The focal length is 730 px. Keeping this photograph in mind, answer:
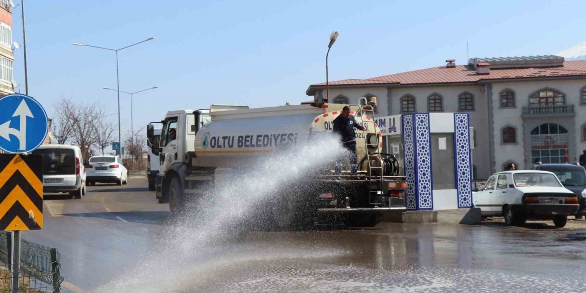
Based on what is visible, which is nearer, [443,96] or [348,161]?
[348,161]

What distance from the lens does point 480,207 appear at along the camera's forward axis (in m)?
20.1

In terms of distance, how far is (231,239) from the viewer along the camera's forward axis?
13.5 metres

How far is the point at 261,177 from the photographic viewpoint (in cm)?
1617

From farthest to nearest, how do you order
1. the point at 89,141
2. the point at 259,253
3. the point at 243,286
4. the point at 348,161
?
the point at 89,141
the point at 348,161
the point at 259,253
the point at 243,286

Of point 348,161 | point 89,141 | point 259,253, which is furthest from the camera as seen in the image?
point 89,141

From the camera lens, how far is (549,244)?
42.7 feet

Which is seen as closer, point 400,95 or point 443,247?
point 443,247

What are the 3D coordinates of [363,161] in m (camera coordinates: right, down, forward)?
(1.55, 0.33, 16.11)

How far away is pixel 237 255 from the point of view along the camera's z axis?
11102 millimetres

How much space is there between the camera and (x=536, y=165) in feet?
77.7

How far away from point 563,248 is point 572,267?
2.59m

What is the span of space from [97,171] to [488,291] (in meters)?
31.6

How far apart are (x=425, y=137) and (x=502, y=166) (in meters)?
51.8

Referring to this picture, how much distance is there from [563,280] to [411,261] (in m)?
2.40

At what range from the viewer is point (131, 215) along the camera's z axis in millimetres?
19453

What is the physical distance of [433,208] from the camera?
59.6 ft

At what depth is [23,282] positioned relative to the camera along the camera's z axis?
8.20 meters

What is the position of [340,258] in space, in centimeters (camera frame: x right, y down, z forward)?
(70, 163, 1066)

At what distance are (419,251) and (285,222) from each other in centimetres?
447

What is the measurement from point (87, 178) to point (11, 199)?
30.0 m

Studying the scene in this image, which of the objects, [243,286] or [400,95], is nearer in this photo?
[243,286]
